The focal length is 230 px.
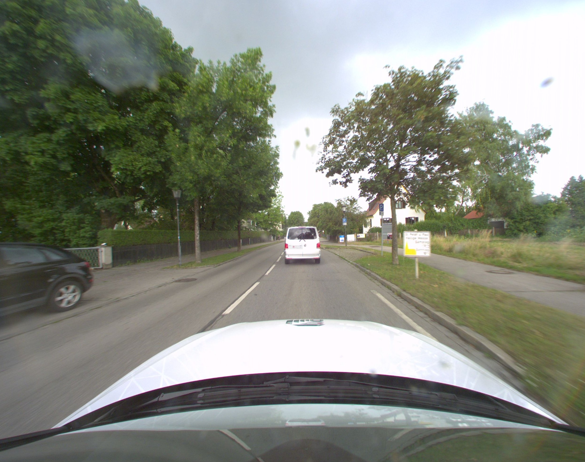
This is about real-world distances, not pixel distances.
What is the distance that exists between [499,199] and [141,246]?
1502 inches

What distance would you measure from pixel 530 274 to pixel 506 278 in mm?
1465

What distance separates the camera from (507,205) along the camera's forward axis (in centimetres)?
2622

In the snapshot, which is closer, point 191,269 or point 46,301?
point 46,301

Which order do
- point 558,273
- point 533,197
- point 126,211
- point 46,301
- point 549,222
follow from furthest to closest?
1. point 533,197
2. point 549,222
3. point 126,211
4. point 558,273
5. point 46,301

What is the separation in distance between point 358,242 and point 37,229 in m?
26.5

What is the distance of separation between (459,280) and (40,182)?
20.2 meters

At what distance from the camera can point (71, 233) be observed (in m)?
12.9

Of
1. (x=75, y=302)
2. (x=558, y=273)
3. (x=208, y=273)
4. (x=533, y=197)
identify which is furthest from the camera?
(x=533, y=197)

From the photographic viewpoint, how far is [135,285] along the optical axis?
809cm

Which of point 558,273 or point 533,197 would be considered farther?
point 533,197

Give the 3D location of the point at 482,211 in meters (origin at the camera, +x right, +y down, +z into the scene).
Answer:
(24.78, -2.56, 28.84)

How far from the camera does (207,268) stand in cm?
1205

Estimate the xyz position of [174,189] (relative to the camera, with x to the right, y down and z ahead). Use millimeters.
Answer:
(-5678, -1999, 11353)

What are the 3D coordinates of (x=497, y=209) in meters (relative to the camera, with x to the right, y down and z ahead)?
(24.59, -2.58, 26.44)

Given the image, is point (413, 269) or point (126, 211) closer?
point (413, 269)

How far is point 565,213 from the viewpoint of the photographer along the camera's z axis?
24152 mm

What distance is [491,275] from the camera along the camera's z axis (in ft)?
23.3

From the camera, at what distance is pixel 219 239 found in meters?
25.8

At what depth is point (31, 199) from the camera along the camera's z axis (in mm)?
13640

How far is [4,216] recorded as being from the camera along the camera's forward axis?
12446 millimetres

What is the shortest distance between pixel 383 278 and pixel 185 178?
29.2 ft

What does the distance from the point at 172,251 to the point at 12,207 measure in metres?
7.88
